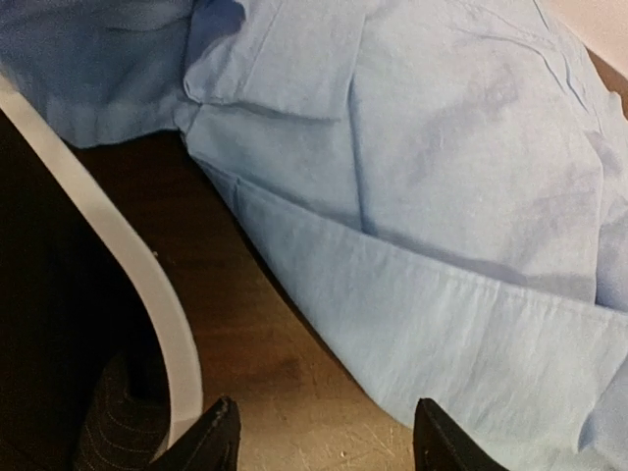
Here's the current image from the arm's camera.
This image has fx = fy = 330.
point (467,210) or point (192,263) in front - Point (192,263).
distance from camera to point (484,128) - 18.8 cm.
Euclidean distance point (74,348) to point (467,210) - 23.0 cm.
point (74,348) depth estimate - 13.0 cm.
point (274,67) camera depth - 16.4 cm.
distance between point (192,263) and point (378,386) - 11.6 cm.
range to point (408,119) - 18.6 cm.
